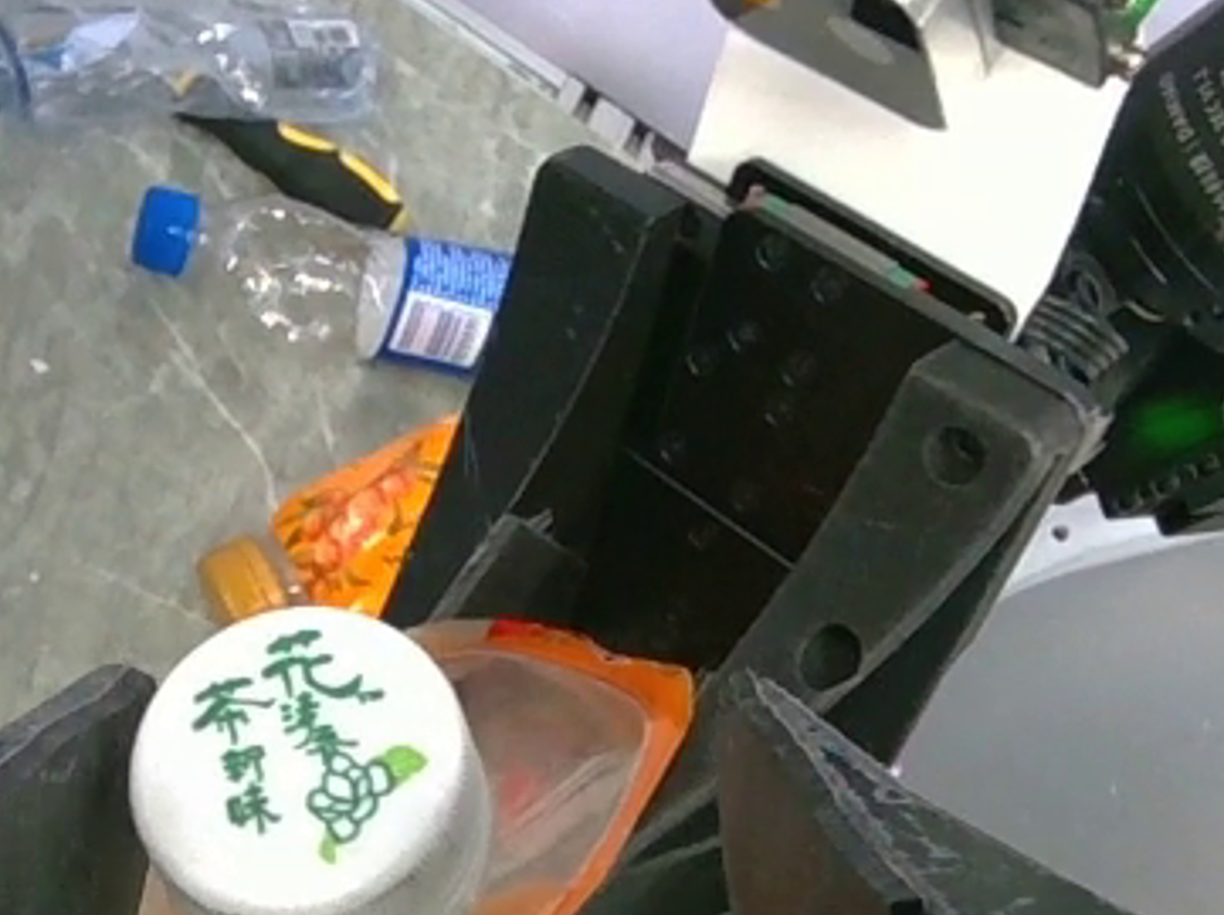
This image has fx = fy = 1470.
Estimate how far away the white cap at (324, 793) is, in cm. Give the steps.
Physical size ≈ 2.9 cm
Endpoints: (161, 876), (464, 724)
Size in pixels = sqrt((464 - 161)^2 + (876 - 724)^2) = 339 px
Depth = focal length * physical size / size in pixels = 1470 * 2.9 / 339 = 12.6 cm
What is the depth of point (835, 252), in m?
0.207
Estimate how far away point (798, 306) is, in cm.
21.3
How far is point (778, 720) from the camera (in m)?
0.126
